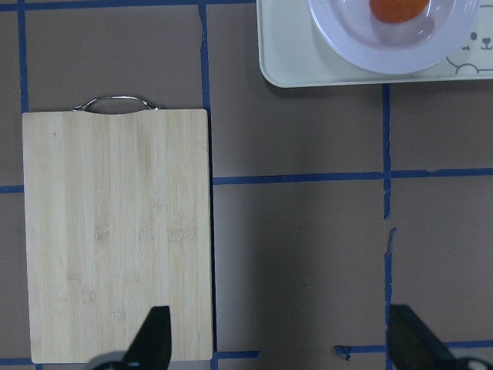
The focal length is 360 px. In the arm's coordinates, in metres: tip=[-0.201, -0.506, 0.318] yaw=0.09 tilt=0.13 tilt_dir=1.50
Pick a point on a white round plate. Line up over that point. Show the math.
White round plate: at (404, 48)
Spot straight below the gripper: (255, 231)
Error right in the picture ≈ 0.205 m
Error up in the picture ≈ 0.243 m
Picture right, in the arm's axes = (cos(yaw), sin(yaw)) = (cos(0.09), sin(0.09)) = (0.996, 0.090)
Picture up, in the arm's axes = (-sin(yaw), cos(yaw)) = (-0.090, 0.996)
Move = error right * picture right + error up * picture up = 0.205 * (0.996, 0.090) + 0.243 * (-0.090, 0.996) = (0.182, 0.260) m
Target = tip + move = (-0.201, -0.506) + (0.182, 0.260) = (-0.019, -0.246) m
Length of the move = sqrt(0.182^2 + 0.260^2) = 0.317 m
Lined up before the move (within 0.02 m)? 0.317 >= 0.02, so no
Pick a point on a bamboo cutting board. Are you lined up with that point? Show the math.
Bamboo cutting board: at (117, 184)
Spot straight below the gripper: (255, 231)
Error right in the picture ≈ -0.181 m
Error up in the picture ≈ 0.068 m
Picture right, in the arm's axes = (cos(yaw), sin(yaw)) = (cos(0.09), sin(0.09)) = (0.996, 0.090)
Picture up, in the arm's axes = (-sin(yaw), cos(yaw)) = (-0.090, 0.996)
Move = error right * picture right + error up * picture up = -0.181 * (0.996, 0.090) + 0.068 * (-0.090, 0.996) = (-0.186, 0.051) m
Target = tip + move = (-0.201, -0.506) + (-0.186, 0.051) = (-0.387, -0.455) m
Length of the move = sqrt((-0.186)^2 + 0.051^2) = 0.193 m
Lined up (within 0.02 m)? 0.193 >= 0.02, so no
